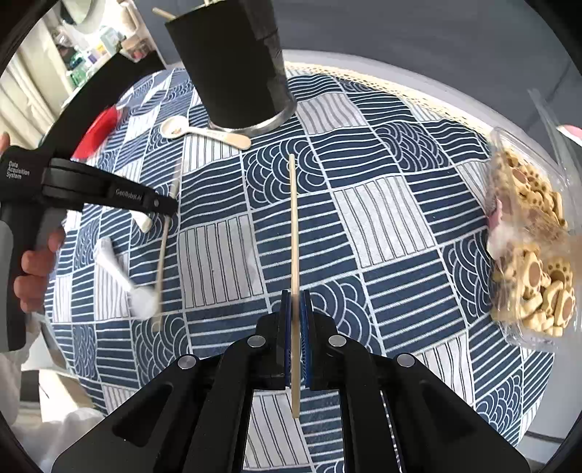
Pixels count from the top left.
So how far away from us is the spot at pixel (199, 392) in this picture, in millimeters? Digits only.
59

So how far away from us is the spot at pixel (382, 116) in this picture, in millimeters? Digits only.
216

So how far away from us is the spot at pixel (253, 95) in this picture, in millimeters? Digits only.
187

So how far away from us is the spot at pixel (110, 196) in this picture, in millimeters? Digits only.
126

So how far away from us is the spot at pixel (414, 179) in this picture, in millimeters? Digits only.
182

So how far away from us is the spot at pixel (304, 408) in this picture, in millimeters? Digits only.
130

